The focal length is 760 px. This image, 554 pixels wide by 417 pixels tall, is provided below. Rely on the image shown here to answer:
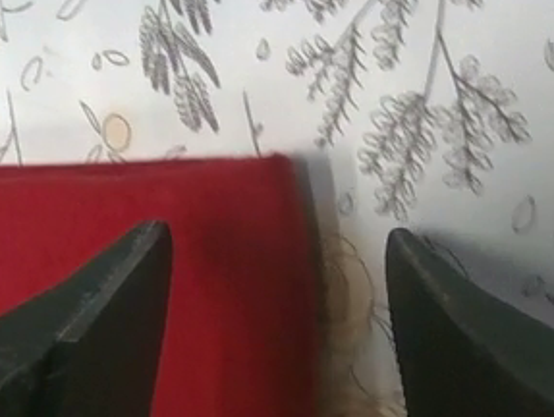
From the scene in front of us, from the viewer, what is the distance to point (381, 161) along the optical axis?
5.97 inches

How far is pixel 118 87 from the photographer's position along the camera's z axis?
7.31 inches

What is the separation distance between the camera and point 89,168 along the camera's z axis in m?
0.192

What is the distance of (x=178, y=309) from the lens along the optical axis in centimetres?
16.4

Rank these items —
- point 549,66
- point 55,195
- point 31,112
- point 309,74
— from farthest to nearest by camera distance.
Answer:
point 31,112
point 55,195
point 309,74
point 549,66

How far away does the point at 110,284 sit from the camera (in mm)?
110

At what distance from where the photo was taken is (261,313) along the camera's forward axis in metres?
0.156

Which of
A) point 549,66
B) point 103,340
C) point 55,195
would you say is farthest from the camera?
point 55,195

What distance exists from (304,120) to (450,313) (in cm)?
7.1

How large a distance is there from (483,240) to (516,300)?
13 millimetres

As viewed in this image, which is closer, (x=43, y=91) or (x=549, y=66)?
(x=549, y=66)

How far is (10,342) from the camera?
8.8cm

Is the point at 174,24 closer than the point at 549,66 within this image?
No

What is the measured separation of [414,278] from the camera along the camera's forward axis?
12.1 cm

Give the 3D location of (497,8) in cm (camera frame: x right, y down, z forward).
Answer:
(4.0, -3.6, 13.4)

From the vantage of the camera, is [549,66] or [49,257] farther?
[49,257]

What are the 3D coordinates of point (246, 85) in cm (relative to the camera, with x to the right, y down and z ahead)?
(-0.7, -2.7, 16.6)

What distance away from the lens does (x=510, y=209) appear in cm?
14.0

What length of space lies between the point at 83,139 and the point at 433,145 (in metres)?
0.094

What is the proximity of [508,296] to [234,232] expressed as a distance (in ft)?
0.179

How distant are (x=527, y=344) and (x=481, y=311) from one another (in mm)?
12

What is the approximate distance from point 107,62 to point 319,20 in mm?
61

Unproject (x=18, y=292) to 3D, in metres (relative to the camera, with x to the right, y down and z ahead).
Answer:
(-0.065, 0.021, 0.193)
